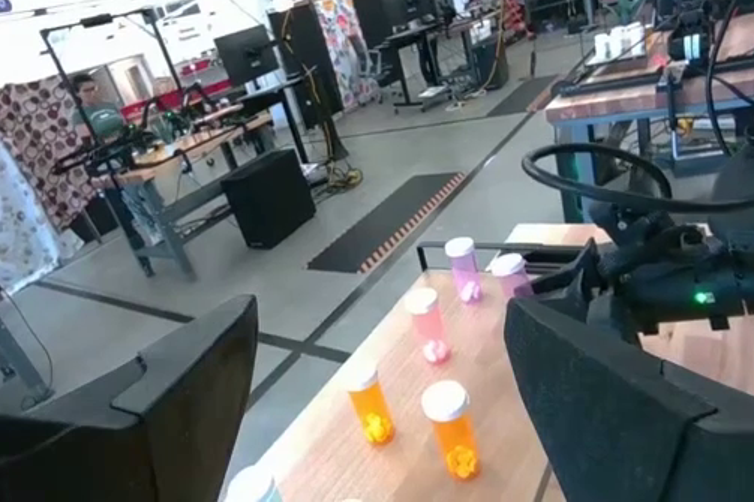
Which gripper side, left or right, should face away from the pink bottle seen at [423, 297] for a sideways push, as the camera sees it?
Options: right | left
left
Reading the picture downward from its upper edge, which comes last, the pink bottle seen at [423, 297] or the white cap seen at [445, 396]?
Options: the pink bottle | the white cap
the white cap
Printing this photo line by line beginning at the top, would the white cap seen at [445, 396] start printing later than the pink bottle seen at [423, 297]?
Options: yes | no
yes
